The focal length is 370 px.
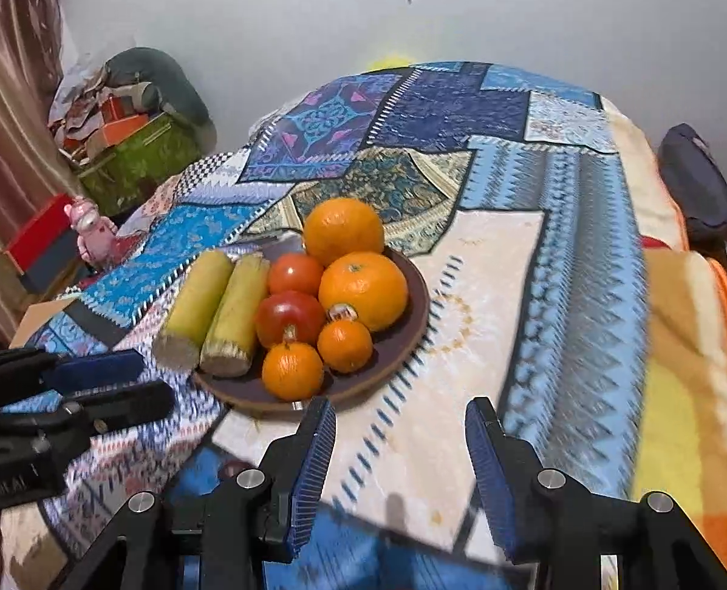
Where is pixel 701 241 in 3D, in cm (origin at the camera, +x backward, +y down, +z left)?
(-92.6, -21.8, -119.2)

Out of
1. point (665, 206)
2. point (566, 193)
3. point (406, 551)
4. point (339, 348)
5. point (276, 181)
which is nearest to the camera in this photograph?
point (406, 551)

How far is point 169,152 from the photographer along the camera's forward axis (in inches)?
56.85

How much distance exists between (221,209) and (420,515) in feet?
1.668

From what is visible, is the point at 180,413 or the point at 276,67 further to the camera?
the point at 276,67

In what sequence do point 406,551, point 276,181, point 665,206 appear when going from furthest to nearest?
point 276,181 > point 665,206 > point 406,551

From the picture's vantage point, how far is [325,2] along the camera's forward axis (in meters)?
1.073

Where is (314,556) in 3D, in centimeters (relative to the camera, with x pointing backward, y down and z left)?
(-15.9, 13.4, 2.8)

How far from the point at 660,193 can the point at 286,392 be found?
525 millimetres

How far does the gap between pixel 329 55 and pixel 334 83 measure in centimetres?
83.1

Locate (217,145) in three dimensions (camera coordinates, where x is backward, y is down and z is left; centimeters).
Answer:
(-163.5, -73.2, 71.9)

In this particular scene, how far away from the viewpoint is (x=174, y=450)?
8.53 inches

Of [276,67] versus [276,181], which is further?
[276,67]

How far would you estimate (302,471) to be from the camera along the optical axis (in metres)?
0.079

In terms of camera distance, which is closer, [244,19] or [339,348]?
[339,348]

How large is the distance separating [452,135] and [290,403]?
39.5 centimetres

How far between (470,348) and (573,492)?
0.574 feet

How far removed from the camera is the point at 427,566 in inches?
5.85

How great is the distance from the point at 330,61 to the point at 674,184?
138.4 cm

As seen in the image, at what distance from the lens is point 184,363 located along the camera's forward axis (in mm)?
233

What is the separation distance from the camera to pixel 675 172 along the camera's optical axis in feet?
3.205

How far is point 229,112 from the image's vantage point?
149.8 centimetres

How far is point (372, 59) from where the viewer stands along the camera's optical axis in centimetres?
121.5
